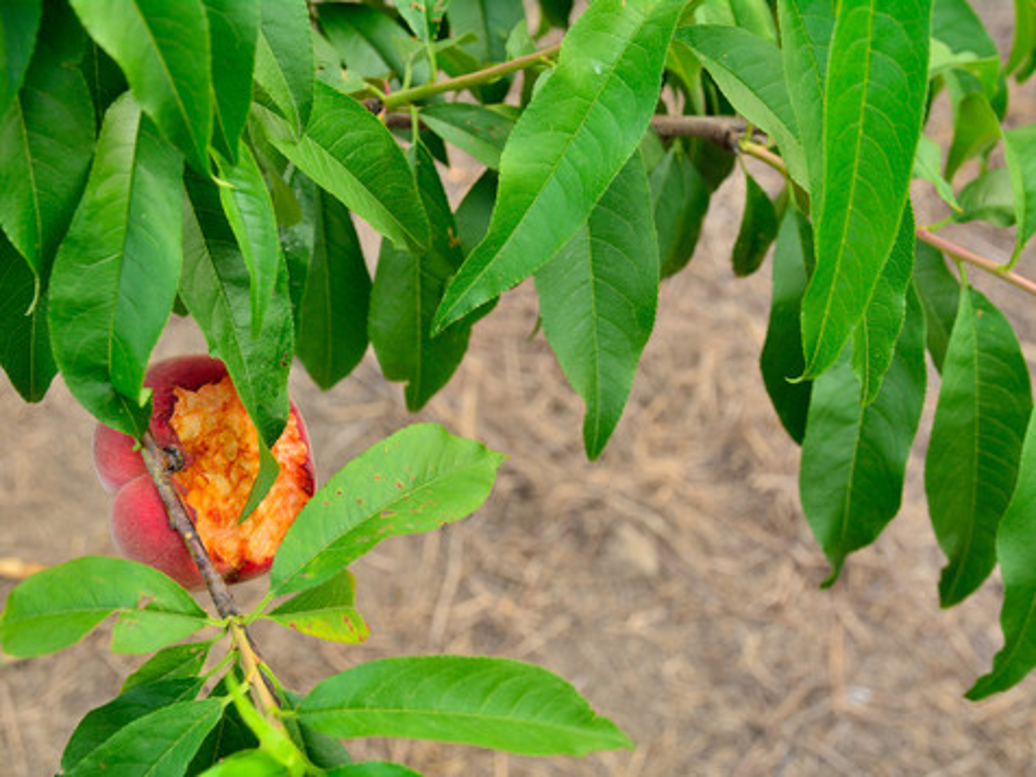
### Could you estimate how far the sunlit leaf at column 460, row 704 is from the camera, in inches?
18.2 inches or so.

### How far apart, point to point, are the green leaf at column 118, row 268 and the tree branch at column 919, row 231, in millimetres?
roughly 289 millimetres

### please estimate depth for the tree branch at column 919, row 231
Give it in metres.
0.600 metres, roughly.

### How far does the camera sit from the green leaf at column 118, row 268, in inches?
About 17.8 inches.

